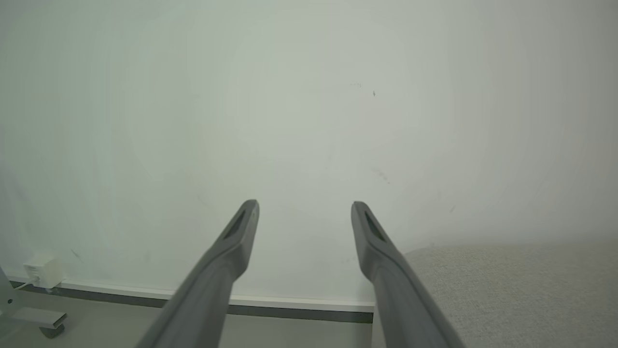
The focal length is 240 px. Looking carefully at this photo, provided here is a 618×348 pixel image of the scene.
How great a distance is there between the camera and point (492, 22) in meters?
0.39

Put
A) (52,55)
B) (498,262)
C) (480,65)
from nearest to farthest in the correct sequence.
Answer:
(498,262)
(480,65)
(52,55)

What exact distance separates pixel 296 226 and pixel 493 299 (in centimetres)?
39.9

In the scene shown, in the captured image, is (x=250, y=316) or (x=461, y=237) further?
(x=250, y=316)

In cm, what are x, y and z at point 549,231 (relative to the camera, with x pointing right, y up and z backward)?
(54.9, -8.6, -50.6)

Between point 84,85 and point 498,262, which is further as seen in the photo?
point 84,85

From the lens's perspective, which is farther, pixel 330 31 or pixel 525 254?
pixel 330 31

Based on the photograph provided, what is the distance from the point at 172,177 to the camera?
57.2 cm

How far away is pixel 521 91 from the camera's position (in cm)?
41.7

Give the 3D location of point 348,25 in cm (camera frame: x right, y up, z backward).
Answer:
(7.5, 30.3, -41.8)

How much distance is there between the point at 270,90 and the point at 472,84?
1.265 feet

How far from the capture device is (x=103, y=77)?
1.650 feet

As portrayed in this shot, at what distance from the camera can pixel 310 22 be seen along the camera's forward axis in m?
0.42

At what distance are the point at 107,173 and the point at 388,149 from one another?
27.11 inches

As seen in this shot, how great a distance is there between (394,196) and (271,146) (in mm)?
295

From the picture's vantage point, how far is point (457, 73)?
0.42 metres

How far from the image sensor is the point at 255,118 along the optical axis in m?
0.50

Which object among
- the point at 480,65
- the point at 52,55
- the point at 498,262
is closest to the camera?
the point at 498,262

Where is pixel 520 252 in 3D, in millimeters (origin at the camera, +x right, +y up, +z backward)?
(338, -93, -358)

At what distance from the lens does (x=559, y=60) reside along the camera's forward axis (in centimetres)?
38.9

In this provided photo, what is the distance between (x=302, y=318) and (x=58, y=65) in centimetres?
88.1

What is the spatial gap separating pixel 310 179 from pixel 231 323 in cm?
49.1

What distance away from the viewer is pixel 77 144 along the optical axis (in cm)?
57.1
